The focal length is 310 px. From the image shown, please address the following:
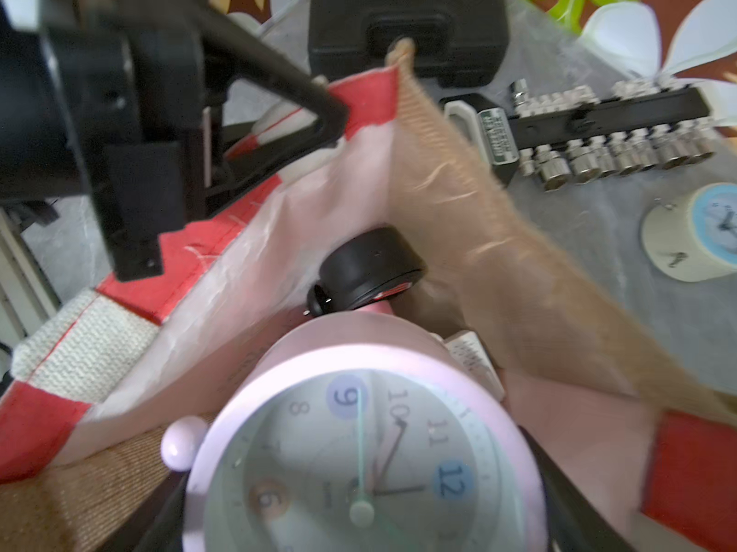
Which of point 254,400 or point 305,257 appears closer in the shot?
point 254,400

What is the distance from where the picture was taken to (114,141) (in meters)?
0.064

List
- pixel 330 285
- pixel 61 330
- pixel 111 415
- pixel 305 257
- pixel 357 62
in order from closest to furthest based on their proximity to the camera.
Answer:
pixel 61 330, pixel 111 415, pixel 305 257, pixel 330 285, pixel 357 62

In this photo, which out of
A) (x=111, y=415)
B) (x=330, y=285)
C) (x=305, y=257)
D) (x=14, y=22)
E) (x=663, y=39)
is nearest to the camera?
(x=14, y=22)

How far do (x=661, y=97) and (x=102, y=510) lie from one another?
24.12 inches

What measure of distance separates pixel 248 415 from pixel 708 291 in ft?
1.578

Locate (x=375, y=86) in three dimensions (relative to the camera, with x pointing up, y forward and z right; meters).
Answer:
(0.079, 0.139, 0.002)

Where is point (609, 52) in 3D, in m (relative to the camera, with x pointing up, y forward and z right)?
(0.280, 0.445, 0.320)

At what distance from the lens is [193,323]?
0.484 feet

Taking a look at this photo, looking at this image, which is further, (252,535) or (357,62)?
(357,62)

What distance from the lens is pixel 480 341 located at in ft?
0.917

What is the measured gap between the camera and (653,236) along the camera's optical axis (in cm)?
35.5

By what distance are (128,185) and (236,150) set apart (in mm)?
66

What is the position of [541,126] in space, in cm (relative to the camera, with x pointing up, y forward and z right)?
(16.5, 38.5, 20.1)

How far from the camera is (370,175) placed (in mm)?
188

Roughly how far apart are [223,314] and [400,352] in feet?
0.415

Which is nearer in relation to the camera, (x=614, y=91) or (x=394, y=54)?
(x=394, y=54)

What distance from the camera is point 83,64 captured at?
0.056 meters

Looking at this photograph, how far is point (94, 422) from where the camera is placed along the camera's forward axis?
0.433 feet

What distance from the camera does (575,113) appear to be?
0.389m

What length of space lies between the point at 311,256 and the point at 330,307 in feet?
0.178

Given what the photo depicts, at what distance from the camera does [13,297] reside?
0.348 m

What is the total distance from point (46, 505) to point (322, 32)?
1.418ft
